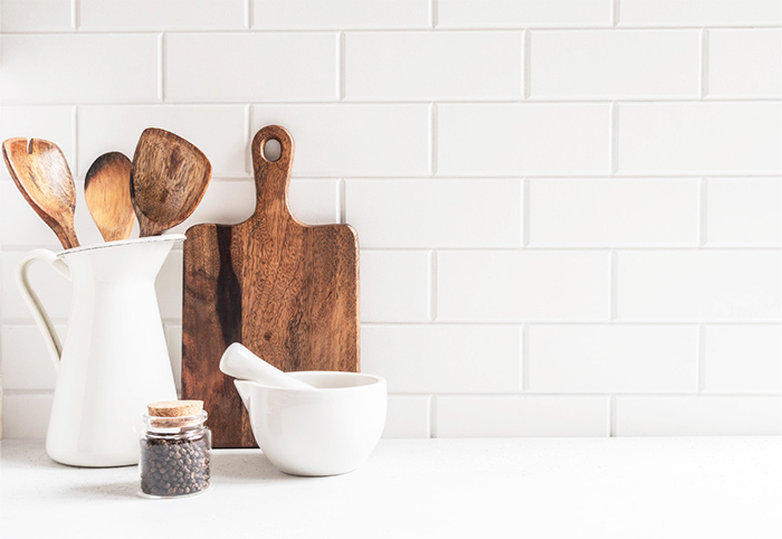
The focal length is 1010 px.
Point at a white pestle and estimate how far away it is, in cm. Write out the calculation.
Location: (256, 369)
Edges: (222, 356), (316, 388)
Size in pixels = sqrt((316 - 222)^2 + (388 - 356)^2) = 99 px
Physical size: about 9.9 cm
Depth = focal length * physical size / size in pixels = 1010 * 9.9 / 99 = 101.0 cm
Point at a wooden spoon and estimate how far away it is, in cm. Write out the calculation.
Location: (167, 180)
Edges: (158, 234), (172, 133)
Size in pixels = sqrt((172 - 158)^2 + (234 - 133)^2) = 102 px
Physical size: about 11.0 cm
Depth = focal length * physical size / size in pixels = 1010 * 11.0 / 102 = 108.9 cm
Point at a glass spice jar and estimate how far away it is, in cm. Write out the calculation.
Location: (175, 450)
Edges: (170, 497), (180, 400)
Size in pixels = sqrt((180 - 170)^2 + (497 - 400)^2) = 98 px
Physical size: about 9.2 cm
Depth = focal length * physical size / size in pixels = 1010 * 9.2 / 98 = 94.8 cm
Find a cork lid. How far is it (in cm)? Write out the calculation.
Location: (175, 413)
Edges: (150, 414), (204, 413)
Size in pixels = sqrt((204 - 150)^2 + (414 - 413)^2) = 54 px
Physical size: about 5.2 cm
Depth = focal length * physical size / size in pixels = 1010 * 5.2 / 54 = 97.3 cm
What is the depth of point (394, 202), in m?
1.17
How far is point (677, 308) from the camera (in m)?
1.18
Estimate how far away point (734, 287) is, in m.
1.18
